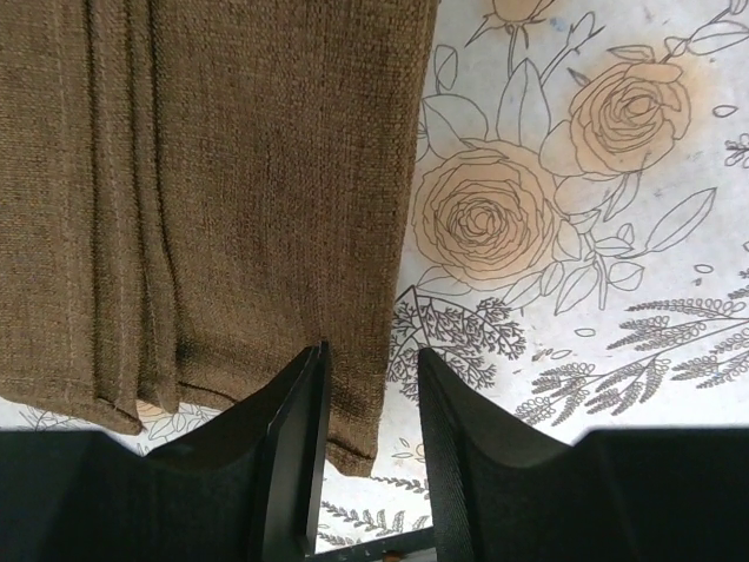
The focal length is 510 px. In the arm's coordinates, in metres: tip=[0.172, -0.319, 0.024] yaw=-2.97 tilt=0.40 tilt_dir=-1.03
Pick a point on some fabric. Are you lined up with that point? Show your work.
Fabric: at (145, 153)
Going straight down, the gripper lands at: (370, 351)
Error right in the image ≈ -0.060 m
Error up in the image ≈ 0.055 m
Image right, in the arm's axes = (cos(yaw), sin(yaw)) = (cos(-2.97), sin(-2.97)) = (-0.985, -0.171)
Image up, in the arm's axes = (-sin(yaw), cos(yaw)) = (0.171, -0.985)
Move = error right * image right + error up * image up = -0.060 * (-0.985, -0.171) + 0.055 * (0.171, -0.985) = (0.069, -0.044) m
Goal = tip + move = (0.172, -0.319) + (0.069, -0.044) = (0.241, -0.363) m
Length of the move = sqrt(0.069^2 + (-0.044)^2) = 0.082 m
Lined up (within 0.02 m)? 0.082 >= 0.02, so no
